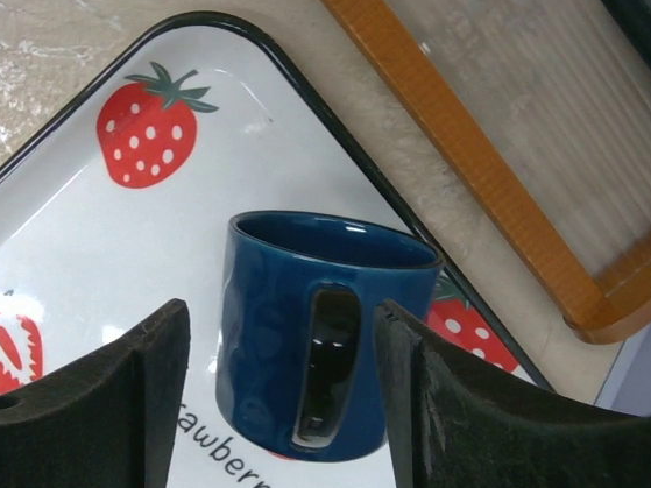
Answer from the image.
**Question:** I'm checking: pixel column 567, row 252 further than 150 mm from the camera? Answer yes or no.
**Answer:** Yes

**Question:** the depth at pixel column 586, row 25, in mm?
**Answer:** About 259 mm

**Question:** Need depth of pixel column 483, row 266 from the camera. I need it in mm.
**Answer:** About 278 mm

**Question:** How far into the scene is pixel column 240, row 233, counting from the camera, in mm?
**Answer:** About 192 mm

